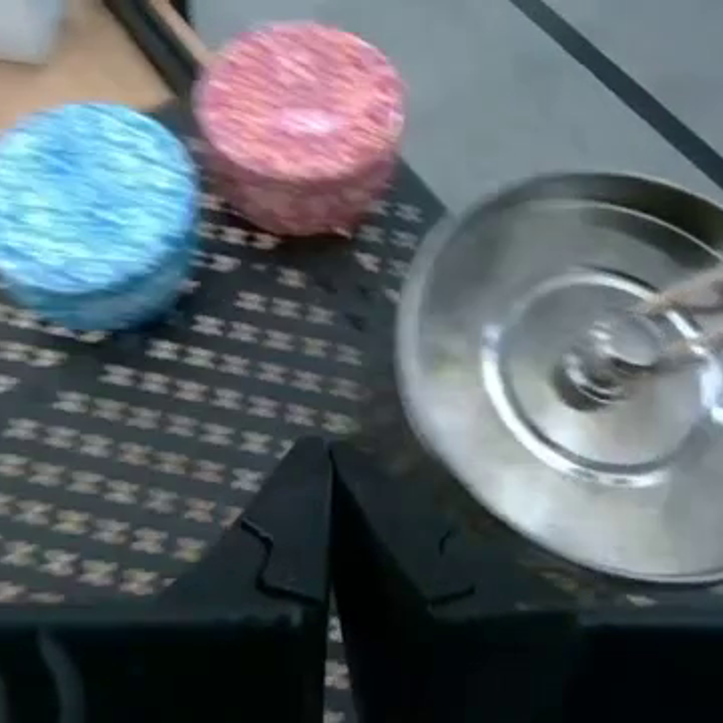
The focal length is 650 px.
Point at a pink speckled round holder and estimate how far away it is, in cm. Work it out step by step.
Pixel: (298, 97)
Opposite edges: (201, 128), (400, 128)
Size in pixels = 400 - 201 = 199 px
Real size: about 5.8 cm
Depth = focal length * real size / size in pixels = 650 * 5.8 / 199 = 18.9 cm
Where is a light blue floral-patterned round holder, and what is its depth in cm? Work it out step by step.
Pixel: (79, 209)
Opposite edges: (80, 105), (80, 330)
Size in pixels = 330 - 105 = 225 px
Real size: about 6.5 cm
Depth = focal length * real size / size in pixels = 650 * 6.5 / 225 = 18.8 cm
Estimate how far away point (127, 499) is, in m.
0.185
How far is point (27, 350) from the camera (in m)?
0.200
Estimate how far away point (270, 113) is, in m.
0.189
